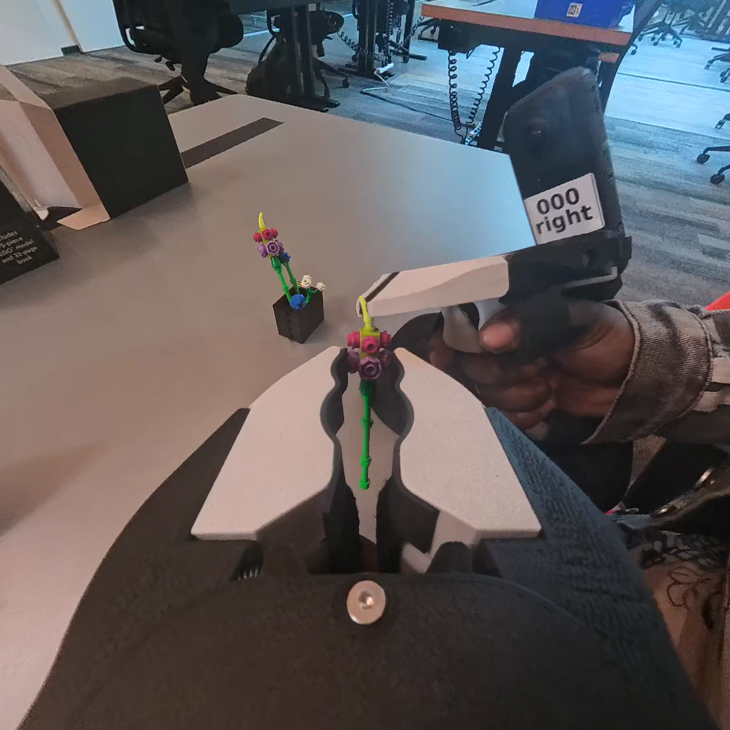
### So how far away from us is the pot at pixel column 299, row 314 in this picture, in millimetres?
Roughly 258 millimetres

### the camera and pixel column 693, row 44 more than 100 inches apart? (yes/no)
Yes

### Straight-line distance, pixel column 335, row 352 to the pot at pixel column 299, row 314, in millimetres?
Roughly 147 millimetres

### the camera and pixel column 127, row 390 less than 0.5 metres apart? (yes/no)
Yes

